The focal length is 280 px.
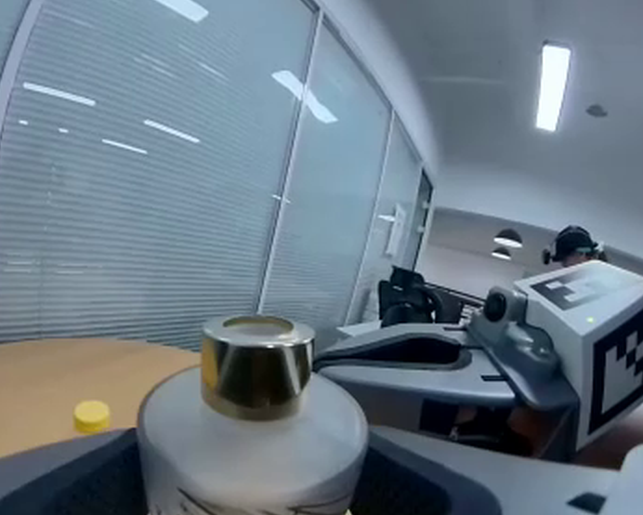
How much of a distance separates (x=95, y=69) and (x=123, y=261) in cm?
56.6

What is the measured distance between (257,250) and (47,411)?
984 millimetres

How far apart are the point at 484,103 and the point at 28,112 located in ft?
14.264

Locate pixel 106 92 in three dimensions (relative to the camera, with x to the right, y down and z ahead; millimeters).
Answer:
(-553, -485, 582)

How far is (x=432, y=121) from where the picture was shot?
3.135 m

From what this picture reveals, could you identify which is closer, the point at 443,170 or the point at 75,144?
the point at 75,144

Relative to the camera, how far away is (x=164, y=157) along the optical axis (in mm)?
775

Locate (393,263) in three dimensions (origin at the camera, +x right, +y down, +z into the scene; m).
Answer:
(0.711, 0.049, 2.849)

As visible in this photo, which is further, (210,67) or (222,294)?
(222,294)

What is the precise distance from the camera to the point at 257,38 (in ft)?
3.223

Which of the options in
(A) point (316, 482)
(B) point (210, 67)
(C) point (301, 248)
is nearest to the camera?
(A) point (316, 482)

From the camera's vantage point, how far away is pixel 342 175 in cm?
170.2

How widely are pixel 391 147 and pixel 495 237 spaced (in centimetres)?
345.6

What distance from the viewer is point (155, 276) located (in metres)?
0.816

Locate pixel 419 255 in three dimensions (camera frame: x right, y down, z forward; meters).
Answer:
(1.313, -0.038, 3.848)

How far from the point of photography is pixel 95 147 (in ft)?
1.938

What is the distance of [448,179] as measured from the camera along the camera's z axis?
377.2 cm

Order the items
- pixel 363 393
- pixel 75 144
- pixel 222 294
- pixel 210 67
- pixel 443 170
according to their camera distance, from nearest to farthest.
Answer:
pixel 363 393 < pixel 75 144 < pixel 210 67 < pixel 222 294 < pixel 443 170

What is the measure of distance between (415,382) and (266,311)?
4.177 feet

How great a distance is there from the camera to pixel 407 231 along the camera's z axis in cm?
309.5

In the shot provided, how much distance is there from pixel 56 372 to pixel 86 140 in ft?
1.999

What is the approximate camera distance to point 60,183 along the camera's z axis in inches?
20.66

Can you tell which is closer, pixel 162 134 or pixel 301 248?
pixel 162 134
